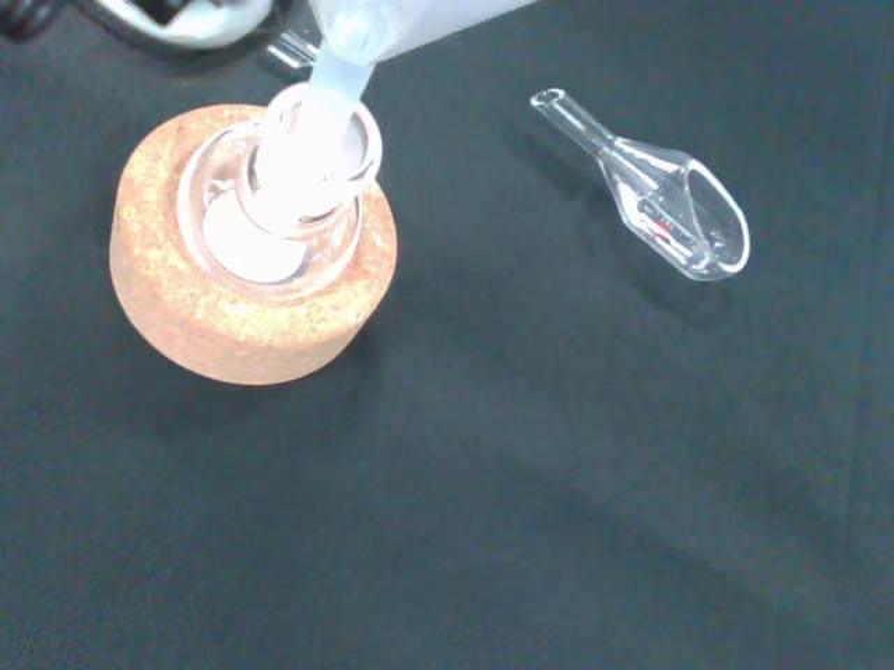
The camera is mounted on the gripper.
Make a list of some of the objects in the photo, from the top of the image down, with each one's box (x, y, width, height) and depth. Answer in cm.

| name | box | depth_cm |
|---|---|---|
| round-bottom glass flask | [176, 82, 205, 218] | 22.7 |
| clear glass weighing funnel | [531, 89, 219, 192] | 34.1 |
| cork ring stand | [110, 105, 287, 280] | 22.4 |

